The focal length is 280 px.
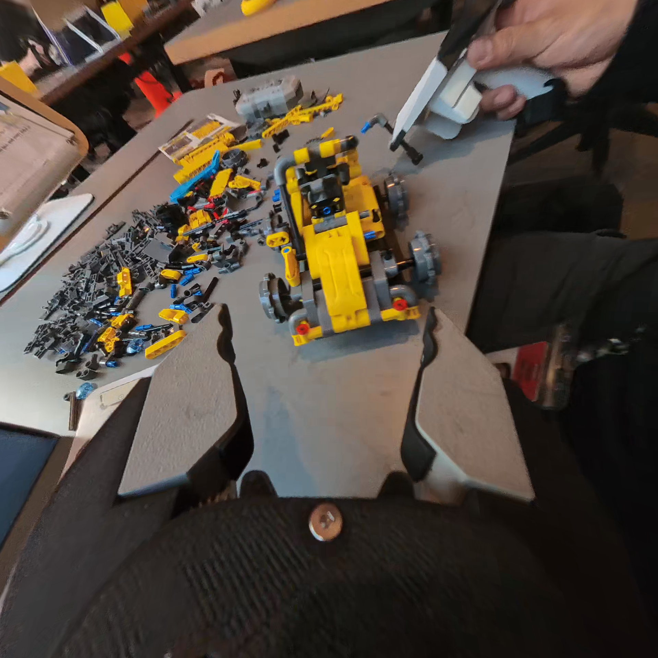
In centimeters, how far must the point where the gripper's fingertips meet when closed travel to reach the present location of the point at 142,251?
28.8

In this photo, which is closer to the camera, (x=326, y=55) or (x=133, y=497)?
(x=133, y=497)

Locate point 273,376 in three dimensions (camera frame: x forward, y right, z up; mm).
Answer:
(205, -41, -36)

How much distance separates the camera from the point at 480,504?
56 millimetres

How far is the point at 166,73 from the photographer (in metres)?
2.756

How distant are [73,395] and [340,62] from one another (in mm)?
635

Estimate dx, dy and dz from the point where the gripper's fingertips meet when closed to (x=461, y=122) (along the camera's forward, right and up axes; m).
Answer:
(0.102, 0.122, 0.175)

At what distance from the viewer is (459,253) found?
0.704 ft

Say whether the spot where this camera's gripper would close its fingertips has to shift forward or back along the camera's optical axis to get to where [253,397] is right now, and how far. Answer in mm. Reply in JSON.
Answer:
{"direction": "forward", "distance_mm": 49}

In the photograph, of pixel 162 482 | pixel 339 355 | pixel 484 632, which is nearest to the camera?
pixel 484 632

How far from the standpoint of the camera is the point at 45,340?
0.291 meters

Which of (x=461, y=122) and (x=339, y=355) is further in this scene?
(x=461, y=122)

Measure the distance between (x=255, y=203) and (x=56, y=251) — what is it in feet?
1.145

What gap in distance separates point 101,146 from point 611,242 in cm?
360.9

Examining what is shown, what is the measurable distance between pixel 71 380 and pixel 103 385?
46 mm

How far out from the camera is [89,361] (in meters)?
0.261

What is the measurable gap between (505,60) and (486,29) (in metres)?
0.030

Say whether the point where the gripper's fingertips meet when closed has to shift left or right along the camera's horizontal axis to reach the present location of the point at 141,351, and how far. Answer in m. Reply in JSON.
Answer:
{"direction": "left", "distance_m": 0.176}

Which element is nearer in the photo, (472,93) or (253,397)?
(253,397)

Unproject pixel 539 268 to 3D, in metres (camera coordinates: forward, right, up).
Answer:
(0.289, 0.220, 0.063)

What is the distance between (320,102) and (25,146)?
0.437 metres

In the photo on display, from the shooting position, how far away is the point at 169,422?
0.072 metres

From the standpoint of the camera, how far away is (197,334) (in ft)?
0.346

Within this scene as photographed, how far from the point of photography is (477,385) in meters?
0.083

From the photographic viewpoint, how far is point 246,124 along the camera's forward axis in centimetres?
44.2

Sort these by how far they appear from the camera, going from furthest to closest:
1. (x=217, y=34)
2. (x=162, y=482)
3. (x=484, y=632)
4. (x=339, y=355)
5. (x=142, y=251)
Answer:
(x=217, y=34) > (x=142, y=251) > (x=339, y=355) > (x=162, y=482) > (x=484, y=632)

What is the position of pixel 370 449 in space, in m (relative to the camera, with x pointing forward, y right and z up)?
(0.162, 0.024, -0.070)
